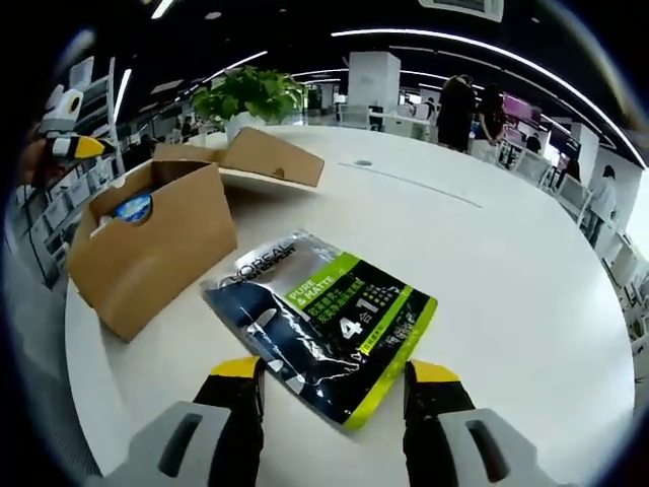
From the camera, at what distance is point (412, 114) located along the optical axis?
403.7cm

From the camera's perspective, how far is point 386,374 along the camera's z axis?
4.46 inches

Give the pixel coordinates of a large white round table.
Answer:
(527, 304)

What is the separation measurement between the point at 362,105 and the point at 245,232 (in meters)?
5.53

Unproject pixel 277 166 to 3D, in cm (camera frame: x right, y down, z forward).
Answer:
(-5.9, -9.8, 20.3)

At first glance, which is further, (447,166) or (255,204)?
(447,166)

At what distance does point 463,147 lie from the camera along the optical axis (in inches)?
76.75

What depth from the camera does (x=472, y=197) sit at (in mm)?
331

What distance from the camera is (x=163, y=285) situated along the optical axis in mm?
140

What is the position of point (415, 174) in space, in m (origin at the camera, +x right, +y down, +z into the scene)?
(0.168, -0.179, 0.393)

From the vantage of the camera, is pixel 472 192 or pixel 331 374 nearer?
pixel 331 374

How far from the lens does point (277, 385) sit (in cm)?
10.9

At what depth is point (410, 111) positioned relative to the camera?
13.160 ft

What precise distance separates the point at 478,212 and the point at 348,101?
18.246 feet

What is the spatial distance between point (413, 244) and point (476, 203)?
213 mm

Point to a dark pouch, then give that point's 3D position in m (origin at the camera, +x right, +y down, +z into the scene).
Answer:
(325, 320), at (-0.006, 0.041, 0.143)

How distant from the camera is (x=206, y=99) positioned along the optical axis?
0.45 m

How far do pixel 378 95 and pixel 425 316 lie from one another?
18.254 feet
